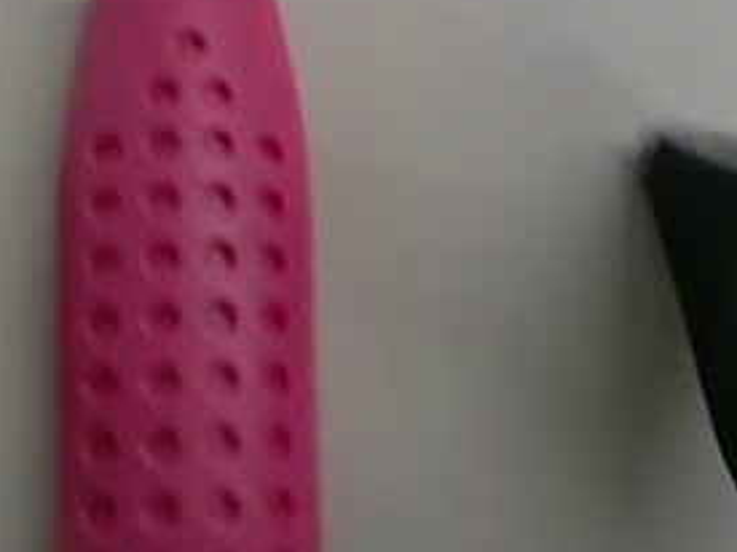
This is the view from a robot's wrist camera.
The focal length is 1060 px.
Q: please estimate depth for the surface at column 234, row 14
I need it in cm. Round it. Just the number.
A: 9
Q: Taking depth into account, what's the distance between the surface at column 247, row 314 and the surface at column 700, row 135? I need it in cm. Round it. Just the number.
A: 5
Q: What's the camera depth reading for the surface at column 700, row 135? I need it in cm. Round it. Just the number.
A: 10
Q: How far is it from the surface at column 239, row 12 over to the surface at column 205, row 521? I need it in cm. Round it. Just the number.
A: 4
